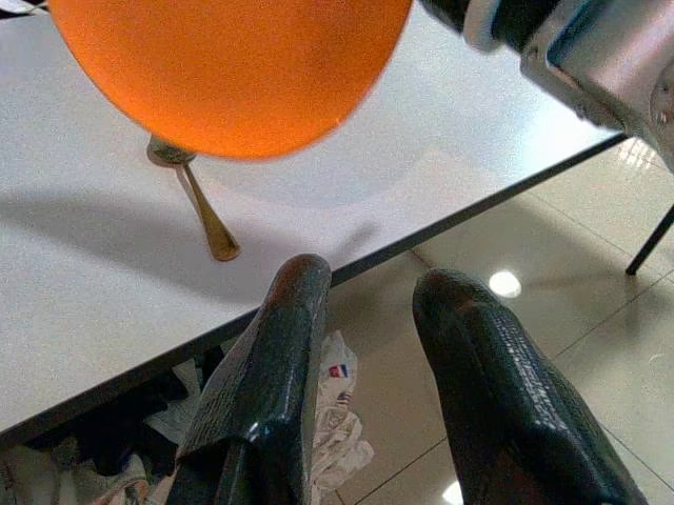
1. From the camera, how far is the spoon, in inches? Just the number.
13.2
